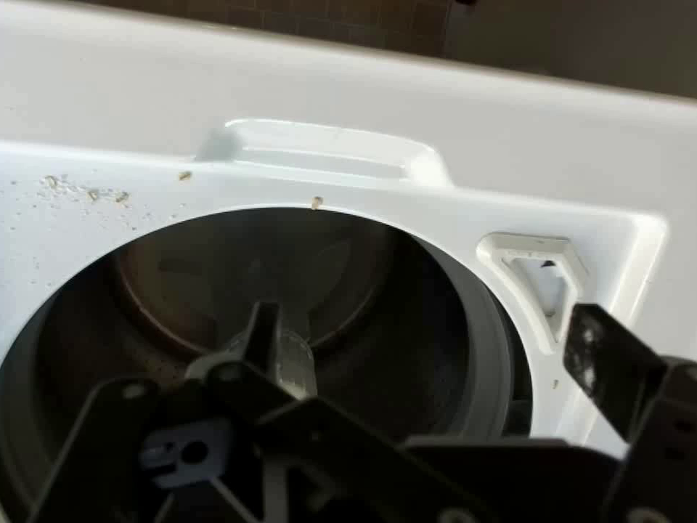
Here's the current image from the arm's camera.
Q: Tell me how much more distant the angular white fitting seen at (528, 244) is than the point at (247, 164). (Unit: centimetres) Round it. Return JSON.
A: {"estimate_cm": 7}
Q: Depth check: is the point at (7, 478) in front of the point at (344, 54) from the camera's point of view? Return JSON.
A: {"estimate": false}
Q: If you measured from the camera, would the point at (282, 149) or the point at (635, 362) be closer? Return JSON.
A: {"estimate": "point at (635, 362)"}
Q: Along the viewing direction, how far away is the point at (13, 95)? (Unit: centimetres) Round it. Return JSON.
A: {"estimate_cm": 29}
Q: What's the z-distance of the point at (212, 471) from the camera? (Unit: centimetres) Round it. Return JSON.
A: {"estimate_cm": 11}
